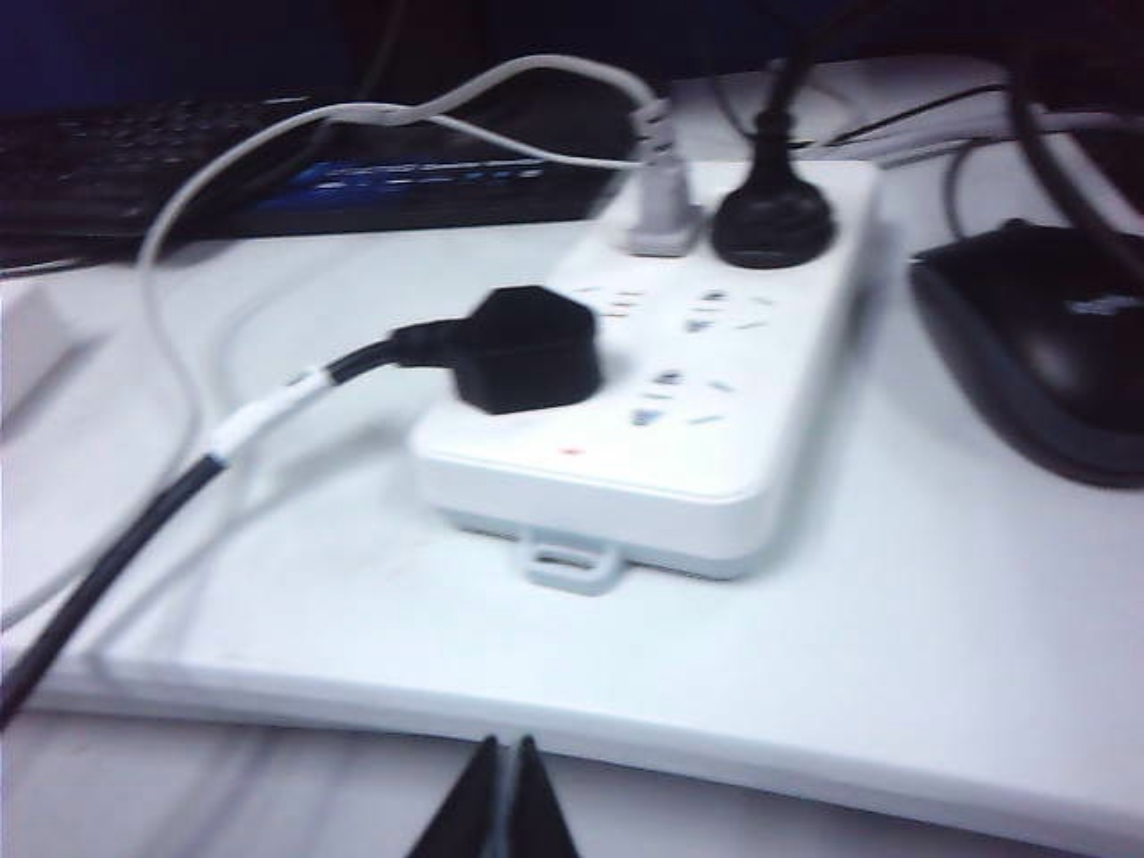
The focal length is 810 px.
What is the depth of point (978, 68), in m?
0.449
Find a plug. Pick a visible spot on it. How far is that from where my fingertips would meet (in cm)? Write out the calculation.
Where the fingertips would meet: at (506, 742), depth: about 9.6 cm
Plug: at (522, 356), depth: about 18.9 cm
Ahead = object depth - fingertip depth = 18.9 - 9.6 = 9.3 cm
Right of the fingertips: about -0.5 cm
Down from the fingertips: about -5.3 cm
Straight-line distance = sqrt(ahead^2 + right^2 + down^2) = sqrt(9.3^2 + (-0.5)^2 + (-5.3)^2) = 10.7 cm
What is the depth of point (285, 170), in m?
0.398
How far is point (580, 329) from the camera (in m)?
0.190
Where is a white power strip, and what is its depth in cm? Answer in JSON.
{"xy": [662, 472], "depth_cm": 17.6}
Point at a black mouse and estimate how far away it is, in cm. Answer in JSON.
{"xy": [1034, 320], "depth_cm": 19.8}
